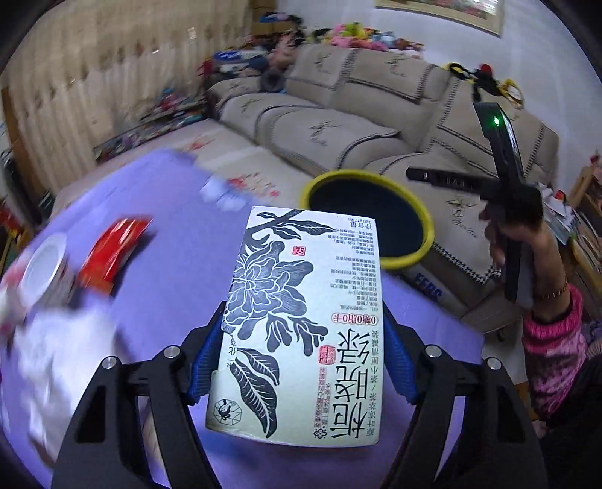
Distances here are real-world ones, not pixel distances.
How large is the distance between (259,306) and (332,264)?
4.1 cm

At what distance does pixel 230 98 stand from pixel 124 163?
107.9cm

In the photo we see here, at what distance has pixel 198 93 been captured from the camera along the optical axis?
2.05 m

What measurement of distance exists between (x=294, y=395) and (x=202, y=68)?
2938 millimetres

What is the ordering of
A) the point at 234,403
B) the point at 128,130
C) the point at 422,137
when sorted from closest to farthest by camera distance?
the point at 234,403
the point at 422,137
the point at 128,130

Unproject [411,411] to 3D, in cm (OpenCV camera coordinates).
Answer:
(9.1, 13.3, 13.8)

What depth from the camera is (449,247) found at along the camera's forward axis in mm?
725

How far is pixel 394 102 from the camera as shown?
1.17 metres

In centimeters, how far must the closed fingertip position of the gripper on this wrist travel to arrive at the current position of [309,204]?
26.9

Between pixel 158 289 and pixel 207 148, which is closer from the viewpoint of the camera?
pixel 158 289

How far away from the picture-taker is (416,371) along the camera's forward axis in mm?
65

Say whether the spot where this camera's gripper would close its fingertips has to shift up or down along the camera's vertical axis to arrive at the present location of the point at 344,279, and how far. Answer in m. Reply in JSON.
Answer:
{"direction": "up", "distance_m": 0.020}

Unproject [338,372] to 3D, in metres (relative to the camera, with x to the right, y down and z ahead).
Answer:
(0.016, 0.051, 0.084)

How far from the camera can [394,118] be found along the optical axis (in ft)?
3.94

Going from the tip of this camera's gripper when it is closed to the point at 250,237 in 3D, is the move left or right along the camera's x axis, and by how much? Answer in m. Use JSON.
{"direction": "left", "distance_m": 0.026}

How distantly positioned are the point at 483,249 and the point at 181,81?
9.986 ft

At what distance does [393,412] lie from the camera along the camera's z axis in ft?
0.46

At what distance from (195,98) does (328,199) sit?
2.48m

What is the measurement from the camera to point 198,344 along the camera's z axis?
81 mm

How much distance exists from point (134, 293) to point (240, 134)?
1.80 m

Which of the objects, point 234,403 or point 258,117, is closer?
point 234,403

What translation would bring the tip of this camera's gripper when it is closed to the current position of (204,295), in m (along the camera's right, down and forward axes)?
(-0.090, 0.010, 0.073)

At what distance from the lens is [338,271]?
0.367 feet

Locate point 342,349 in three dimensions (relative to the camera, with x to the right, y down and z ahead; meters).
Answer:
(0.018, 0.042, 0.090)

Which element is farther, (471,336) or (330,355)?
(471,336)

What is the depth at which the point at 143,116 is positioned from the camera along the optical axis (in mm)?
1798

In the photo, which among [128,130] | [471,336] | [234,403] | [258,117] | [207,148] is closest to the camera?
[234,403]
